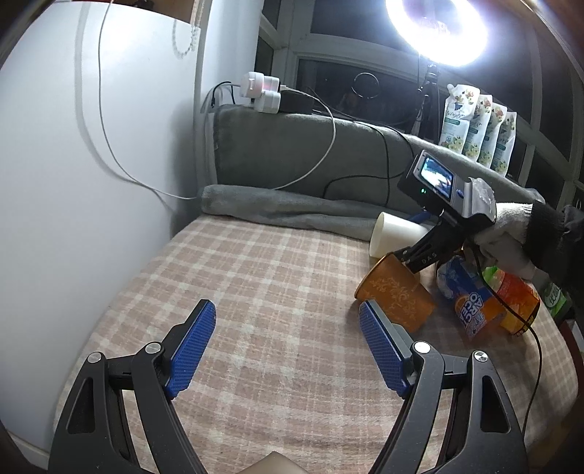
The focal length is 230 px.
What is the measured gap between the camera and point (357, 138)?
34.8 cm

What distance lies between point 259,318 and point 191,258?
0.466 feet

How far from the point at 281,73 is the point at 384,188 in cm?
89.2

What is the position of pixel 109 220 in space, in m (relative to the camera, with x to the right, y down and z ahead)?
(-0.251, -0.032, 0.240)

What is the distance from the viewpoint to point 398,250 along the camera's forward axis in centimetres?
29.2

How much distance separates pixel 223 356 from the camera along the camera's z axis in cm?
18.9

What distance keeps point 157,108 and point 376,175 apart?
400 mm

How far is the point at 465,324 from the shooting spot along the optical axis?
8.38 inches

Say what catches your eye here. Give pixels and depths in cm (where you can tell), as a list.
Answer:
- ring lamp (438, 28)
- white cup (395, 233): 30.7 cm

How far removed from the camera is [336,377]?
0.595 ft

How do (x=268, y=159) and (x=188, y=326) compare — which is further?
(x=268, y=159)

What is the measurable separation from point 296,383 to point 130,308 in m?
0.204

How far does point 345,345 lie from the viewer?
0.702 ft

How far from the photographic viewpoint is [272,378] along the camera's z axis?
176mm

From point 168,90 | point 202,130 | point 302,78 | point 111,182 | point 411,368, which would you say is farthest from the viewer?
point 302,78

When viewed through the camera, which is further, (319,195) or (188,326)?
(319,195)

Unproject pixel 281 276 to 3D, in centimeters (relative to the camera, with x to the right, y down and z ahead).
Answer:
(-0.9, 4.4, 29.5)

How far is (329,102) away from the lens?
99.0cm
